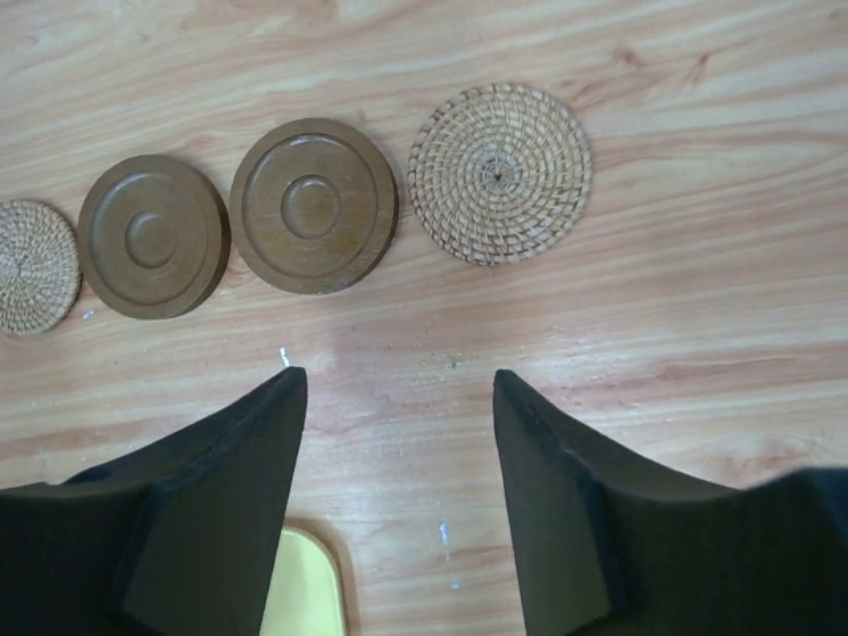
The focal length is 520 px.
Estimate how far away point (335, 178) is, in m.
0.317
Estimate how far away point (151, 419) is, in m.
0.352
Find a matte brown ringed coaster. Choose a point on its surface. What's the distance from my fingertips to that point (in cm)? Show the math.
Where the fingertips would meet: at (397, 382), depth ≈ 14.9 cm
Matte brown ringed coaster: at (313, 198), depth ≈ 32.2 cm
Forward = object depth − fingertip depth = 32.2 − 14.9 = 17.3 cm
Right of the fingertips ≈ -6.0 cm
Down from the fingertips ≈ -9.2 cm
Total distance = √(forward² + right² + down²) = √(17.3² + (-6.0)² + (-9.2)²) = 20.5 cm
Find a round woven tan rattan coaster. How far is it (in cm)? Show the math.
Pixel: (501, 158)
Edges: (423, 222), (578, 125)
Apparent span = √((578 − 423)² + (222 − 125)²) = 183 px
Actual span ≈ 10.6 cm
Distance = focal length × actual span / apparent span = 520 × 10.6 / 183 = 30.1 cm
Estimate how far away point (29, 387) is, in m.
0.371
